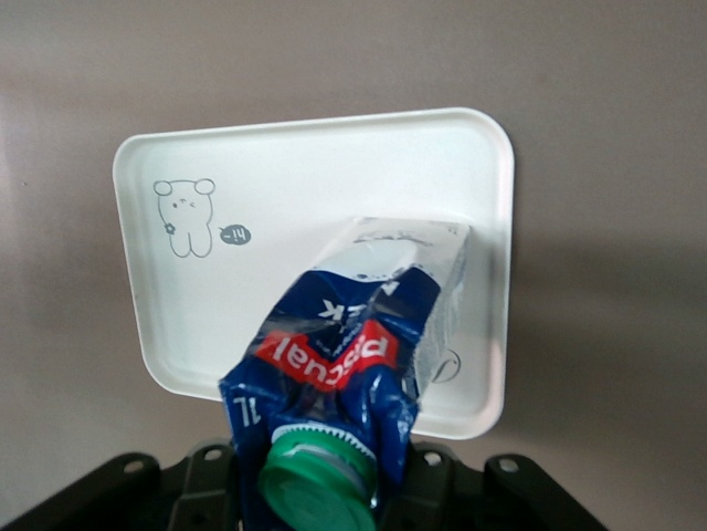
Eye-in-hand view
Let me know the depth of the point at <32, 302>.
0.435 m
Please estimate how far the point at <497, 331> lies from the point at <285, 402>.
0.210 m
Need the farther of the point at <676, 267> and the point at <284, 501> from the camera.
the point at <676, 267>
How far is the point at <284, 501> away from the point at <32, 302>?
0.460 m
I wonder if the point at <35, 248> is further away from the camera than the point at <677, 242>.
yes
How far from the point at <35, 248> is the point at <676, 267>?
0.528 m
